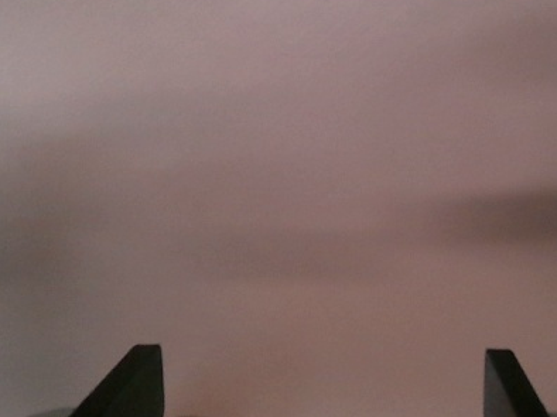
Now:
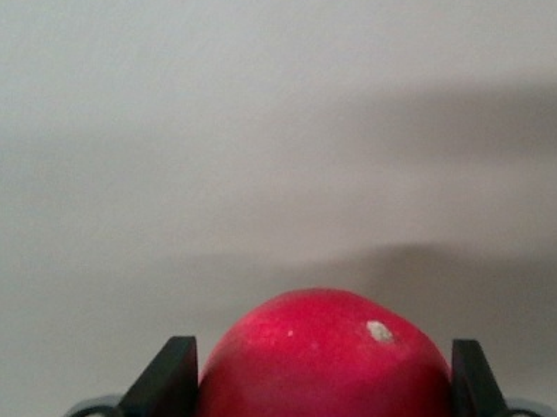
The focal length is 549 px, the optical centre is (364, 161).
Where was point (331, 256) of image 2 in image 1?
[238, 328]
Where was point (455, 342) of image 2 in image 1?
on the gripper
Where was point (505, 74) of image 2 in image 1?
[325, 218]
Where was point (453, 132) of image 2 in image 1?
[298, 254]
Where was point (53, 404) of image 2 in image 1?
hidden
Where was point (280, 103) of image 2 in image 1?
[194, 233]
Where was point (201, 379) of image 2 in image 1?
on the gripper
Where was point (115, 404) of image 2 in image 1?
on the gripper
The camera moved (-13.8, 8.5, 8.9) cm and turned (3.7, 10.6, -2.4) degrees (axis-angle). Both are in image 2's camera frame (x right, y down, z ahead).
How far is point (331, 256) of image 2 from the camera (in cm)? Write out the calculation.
Same point in image 1: (238, 328)
Lens distortion: small
With the camera's turn undone = (238, 328) rotated by (-3.7, -10.6, 2.4) degrees = (112, 372)
Disparity in x = 112 − 331 = -219 px
Pixels from centre = 112 − 364 = -252 px
Depth = (focal length × move right − pixels from centre × move ahead) ÷ disparity = (549 × (-13.8) − (-252) × 8.9) ÷ (-219) = (-7576.2 − (-2242.8)) ÷ (-219) = -5333.4 ÷ (-219) = 24.4 cm
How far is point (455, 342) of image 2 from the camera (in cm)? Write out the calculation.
Same point in image 1: it moves with the camera, so can't triangulate
Depth ≈ 14.7 cm
